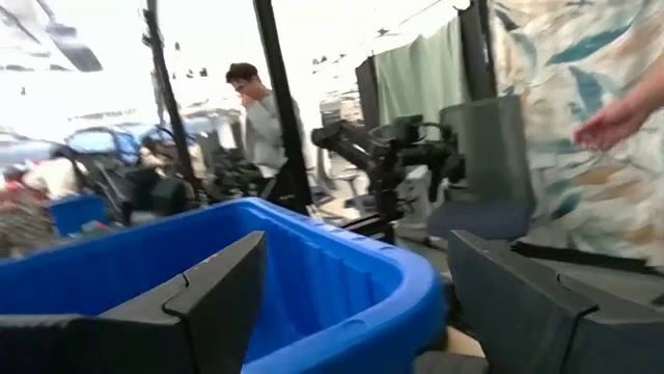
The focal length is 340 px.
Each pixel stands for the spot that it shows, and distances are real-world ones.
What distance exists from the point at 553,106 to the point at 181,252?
2.22 metres

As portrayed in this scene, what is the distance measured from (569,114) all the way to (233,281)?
2.32 metres

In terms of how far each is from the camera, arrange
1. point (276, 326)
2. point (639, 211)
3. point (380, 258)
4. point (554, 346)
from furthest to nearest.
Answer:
1. point (639, 211)
2. point (276, 326)
3. point (380, 258)
4. point (554, 346)

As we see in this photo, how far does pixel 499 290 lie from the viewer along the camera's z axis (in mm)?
80

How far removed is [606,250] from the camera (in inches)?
75.77

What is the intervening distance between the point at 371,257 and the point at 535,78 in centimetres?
226.2

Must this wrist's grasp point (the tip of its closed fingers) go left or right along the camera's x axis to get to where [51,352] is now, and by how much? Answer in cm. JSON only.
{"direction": "left", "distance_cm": 4.0}

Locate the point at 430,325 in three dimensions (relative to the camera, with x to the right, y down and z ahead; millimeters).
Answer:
(41, 58, 144)

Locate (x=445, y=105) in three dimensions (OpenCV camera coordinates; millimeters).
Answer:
(892, -674, 2680)

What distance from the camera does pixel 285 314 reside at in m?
0.37

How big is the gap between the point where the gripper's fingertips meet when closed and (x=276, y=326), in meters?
0.32

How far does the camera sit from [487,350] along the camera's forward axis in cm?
8.5

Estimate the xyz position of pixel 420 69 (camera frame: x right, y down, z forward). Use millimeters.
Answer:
(751, -1045, 2903)

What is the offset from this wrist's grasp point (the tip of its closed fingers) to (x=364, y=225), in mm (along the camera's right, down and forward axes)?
(74, 80, 816)

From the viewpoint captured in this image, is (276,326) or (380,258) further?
(276,326)

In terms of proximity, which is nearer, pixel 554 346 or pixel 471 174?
pixel 554 346

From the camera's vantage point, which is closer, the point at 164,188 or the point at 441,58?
the point at 164,188

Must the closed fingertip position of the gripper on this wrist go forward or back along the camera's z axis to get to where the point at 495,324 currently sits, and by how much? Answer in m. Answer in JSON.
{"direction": "back", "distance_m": 0.027}

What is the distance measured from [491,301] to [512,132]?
6.823ft

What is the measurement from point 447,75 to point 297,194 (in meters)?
2.23

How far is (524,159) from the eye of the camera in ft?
6.18

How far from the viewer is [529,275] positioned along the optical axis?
73 mm

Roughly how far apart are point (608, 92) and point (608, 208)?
0.63 m

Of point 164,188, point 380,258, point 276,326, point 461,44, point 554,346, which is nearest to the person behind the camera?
point 554,346

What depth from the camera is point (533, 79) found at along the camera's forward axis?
2004mm

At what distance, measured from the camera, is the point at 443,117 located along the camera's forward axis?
7.174ft

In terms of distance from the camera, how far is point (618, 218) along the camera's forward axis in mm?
1838
